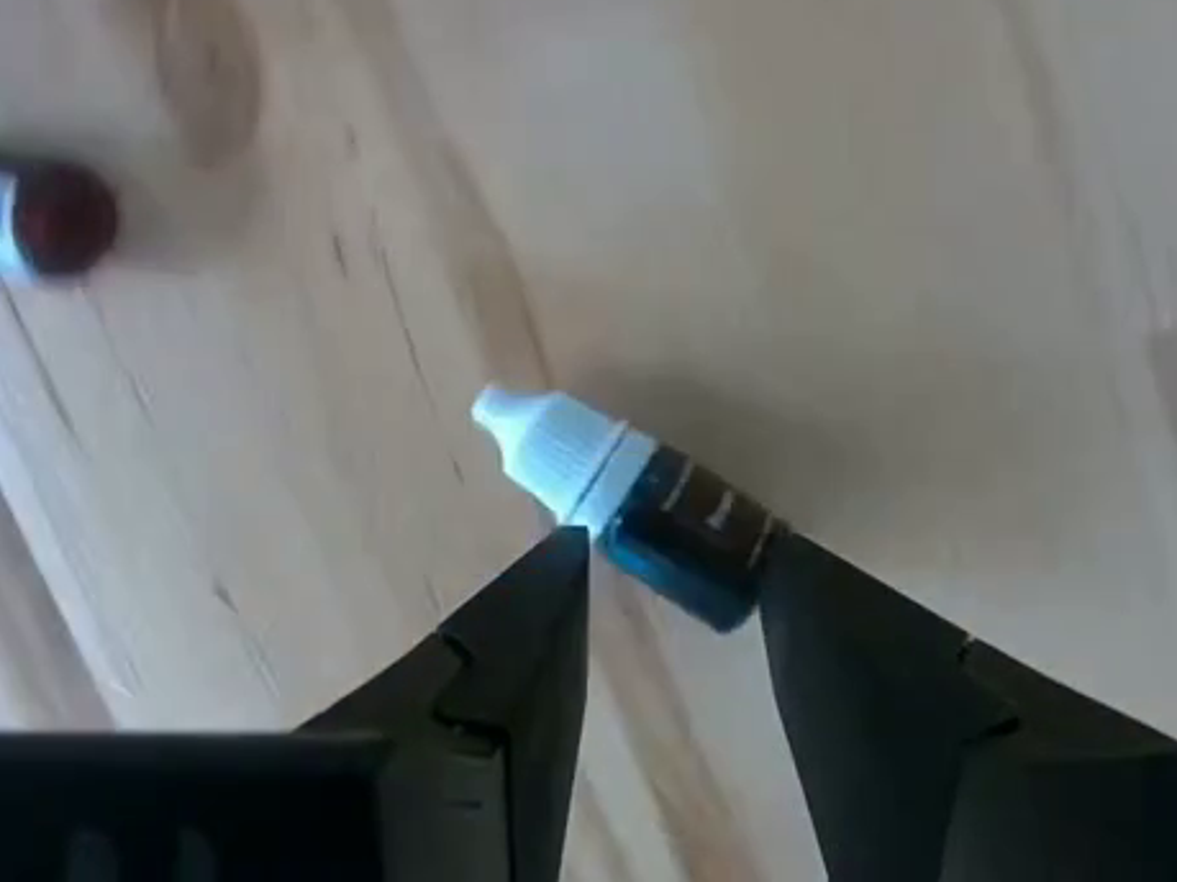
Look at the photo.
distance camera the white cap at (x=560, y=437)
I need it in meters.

Roughly 0.108 meters

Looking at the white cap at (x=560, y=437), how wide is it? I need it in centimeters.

Roughly 1.3 centimeters

